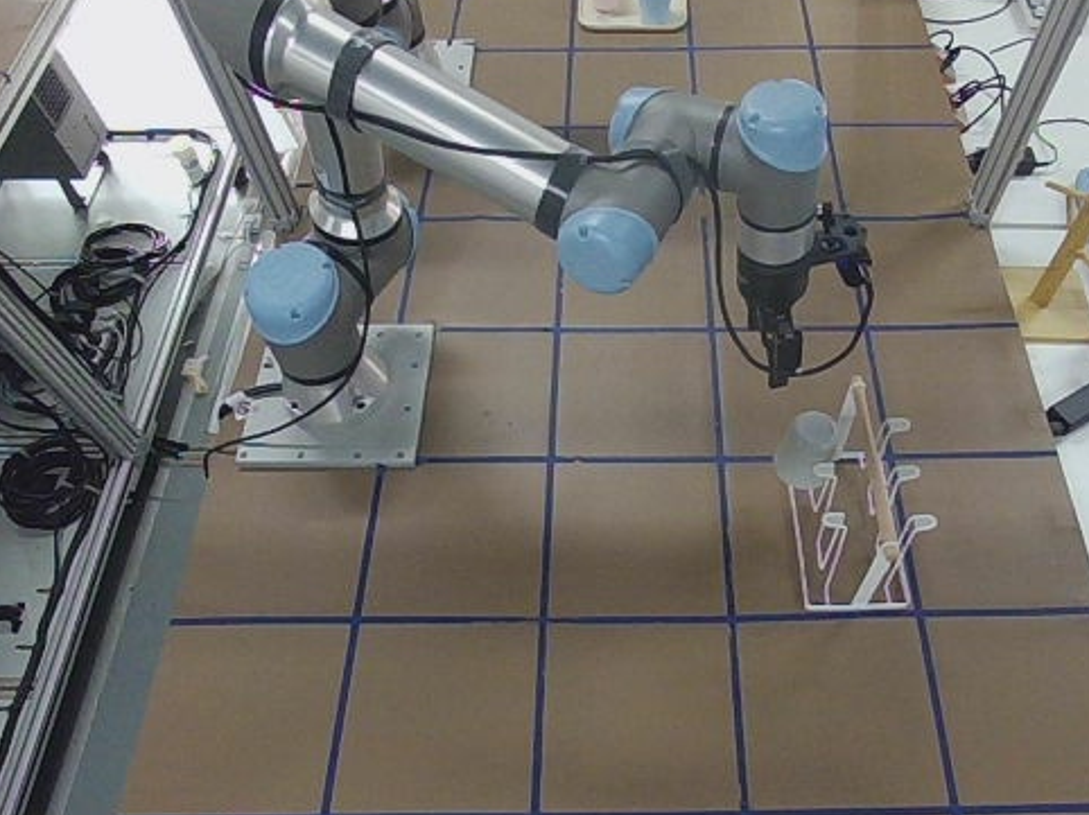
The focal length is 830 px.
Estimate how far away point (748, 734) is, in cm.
98.7
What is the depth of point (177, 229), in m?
2.338
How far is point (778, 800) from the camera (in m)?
0.950
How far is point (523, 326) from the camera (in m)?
1.302
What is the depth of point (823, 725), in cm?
99.1
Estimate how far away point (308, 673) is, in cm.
102.9
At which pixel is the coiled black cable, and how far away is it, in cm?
(53, 482), 198.1 cm
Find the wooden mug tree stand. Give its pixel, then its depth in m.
(1056, 301), 1.399 m
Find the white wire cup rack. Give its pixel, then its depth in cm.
(852, 536), 111.6 cm
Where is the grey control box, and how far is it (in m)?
(57, 132), 2.186 m
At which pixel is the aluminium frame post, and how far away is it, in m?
(1044, 75), 1.174 m
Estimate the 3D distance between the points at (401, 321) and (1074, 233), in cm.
104.4
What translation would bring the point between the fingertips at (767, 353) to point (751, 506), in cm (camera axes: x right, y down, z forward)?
0.6, 18.1, 16.8
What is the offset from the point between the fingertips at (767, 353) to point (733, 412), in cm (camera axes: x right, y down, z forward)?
-1.0, 4.3, 24.4
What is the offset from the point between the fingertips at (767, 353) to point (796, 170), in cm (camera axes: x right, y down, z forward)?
-1.7, -11.2, -25.8
